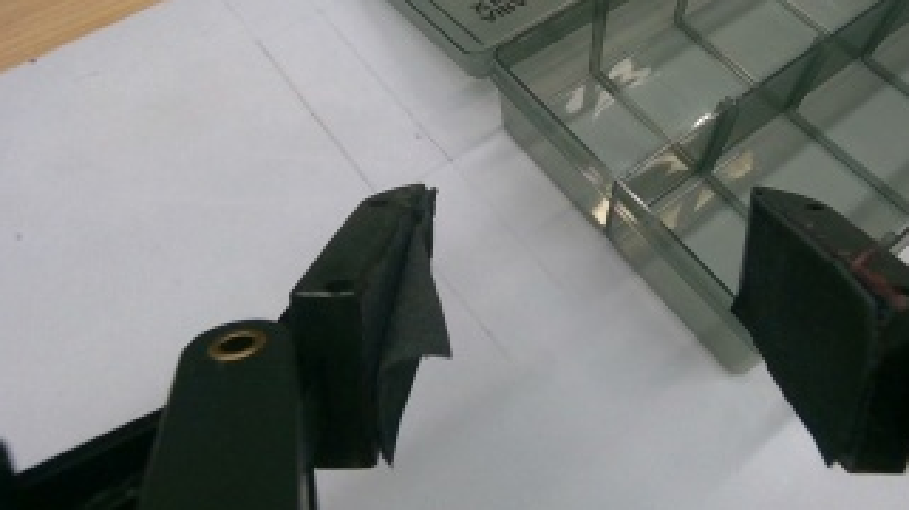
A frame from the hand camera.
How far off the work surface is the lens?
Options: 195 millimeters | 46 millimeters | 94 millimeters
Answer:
195 millimeters
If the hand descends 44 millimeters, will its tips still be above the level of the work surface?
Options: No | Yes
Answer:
Yes
